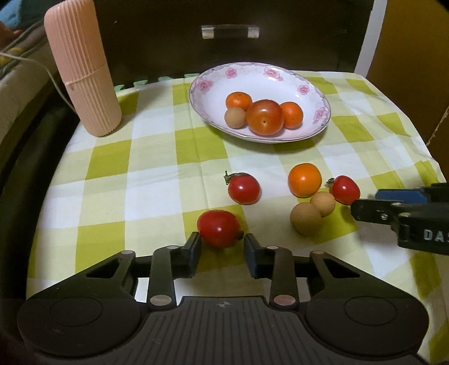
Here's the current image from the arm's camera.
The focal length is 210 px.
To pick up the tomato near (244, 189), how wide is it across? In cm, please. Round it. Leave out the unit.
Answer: 3
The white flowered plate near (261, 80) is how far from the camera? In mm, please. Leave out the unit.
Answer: 298
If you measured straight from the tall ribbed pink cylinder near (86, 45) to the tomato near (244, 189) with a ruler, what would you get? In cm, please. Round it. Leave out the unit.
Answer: 22
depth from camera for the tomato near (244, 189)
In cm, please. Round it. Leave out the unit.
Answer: 18
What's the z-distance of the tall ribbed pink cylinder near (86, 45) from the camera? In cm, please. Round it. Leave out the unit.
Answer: 14
